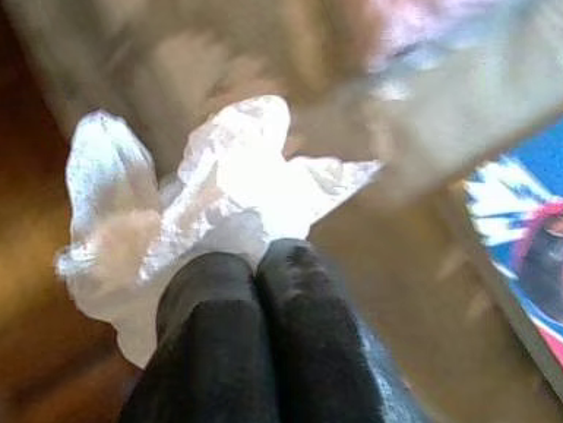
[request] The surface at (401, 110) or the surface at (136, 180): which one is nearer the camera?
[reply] surface at (136, 180)
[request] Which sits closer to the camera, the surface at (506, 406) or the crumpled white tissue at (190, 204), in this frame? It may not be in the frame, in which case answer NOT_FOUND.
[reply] crumpled white tissue at (190, 204)
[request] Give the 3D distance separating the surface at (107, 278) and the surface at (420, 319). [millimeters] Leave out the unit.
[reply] 171
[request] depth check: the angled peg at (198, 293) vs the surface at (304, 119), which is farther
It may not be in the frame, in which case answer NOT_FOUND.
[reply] NOT_FOUND
